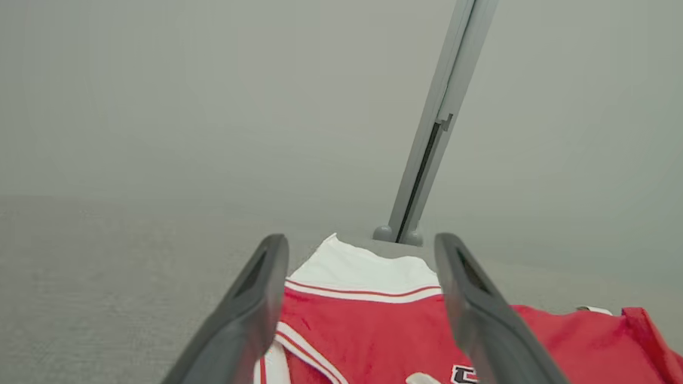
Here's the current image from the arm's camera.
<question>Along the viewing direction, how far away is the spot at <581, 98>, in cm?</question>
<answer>71</answer>
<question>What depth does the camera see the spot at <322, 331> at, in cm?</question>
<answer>28</answer>
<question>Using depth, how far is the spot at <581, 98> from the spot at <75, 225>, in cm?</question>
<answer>84</answer>
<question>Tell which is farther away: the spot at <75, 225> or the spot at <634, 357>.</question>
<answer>spot at <75, 225></answer>
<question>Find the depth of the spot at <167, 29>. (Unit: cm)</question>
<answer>65</answer>
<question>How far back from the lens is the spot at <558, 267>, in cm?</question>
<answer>86</answer>
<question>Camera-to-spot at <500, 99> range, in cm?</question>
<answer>71</answer>
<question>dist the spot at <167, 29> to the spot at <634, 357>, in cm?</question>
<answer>78</answer>
